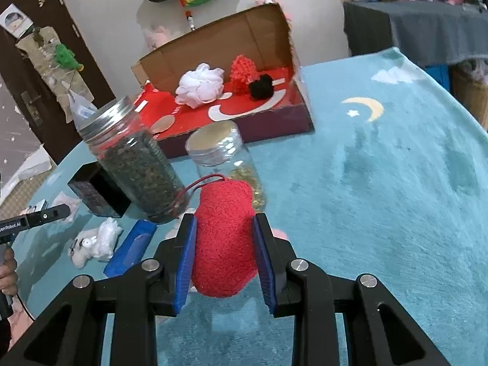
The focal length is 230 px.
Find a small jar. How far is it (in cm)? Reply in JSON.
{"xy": [115, 134], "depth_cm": 17.7}
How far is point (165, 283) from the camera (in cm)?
7.1
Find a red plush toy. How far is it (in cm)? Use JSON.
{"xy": [244, 73], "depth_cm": 38.7}
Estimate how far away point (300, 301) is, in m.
0.06
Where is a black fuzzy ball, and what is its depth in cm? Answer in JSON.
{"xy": [261, 88], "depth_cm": 34.6}
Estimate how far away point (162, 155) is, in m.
0.22
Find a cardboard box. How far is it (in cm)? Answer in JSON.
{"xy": [257, 32], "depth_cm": 40.9}
